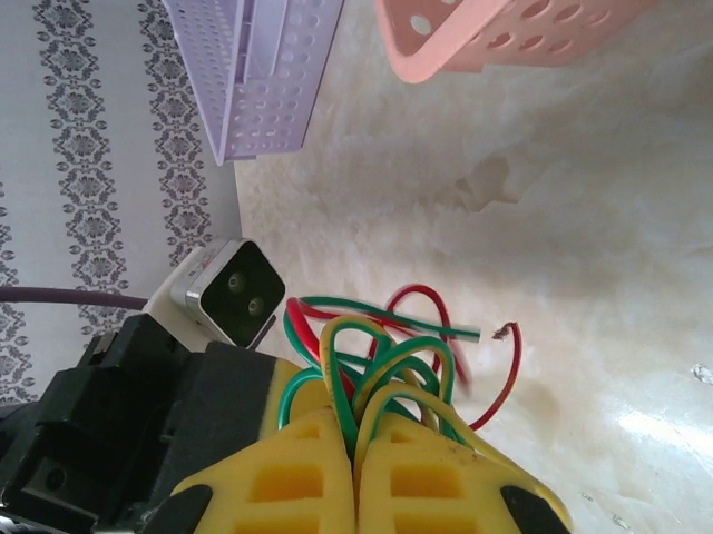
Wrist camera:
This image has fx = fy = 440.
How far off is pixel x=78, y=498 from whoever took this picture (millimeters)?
130 millimetres.
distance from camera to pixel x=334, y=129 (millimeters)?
Roughly 372 millimetres.
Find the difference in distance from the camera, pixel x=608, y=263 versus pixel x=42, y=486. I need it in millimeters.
Pixel x=608, y=263 is 56 millimetres farther back.
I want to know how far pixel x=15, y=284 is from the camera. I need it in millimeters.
About 599 millimetres.
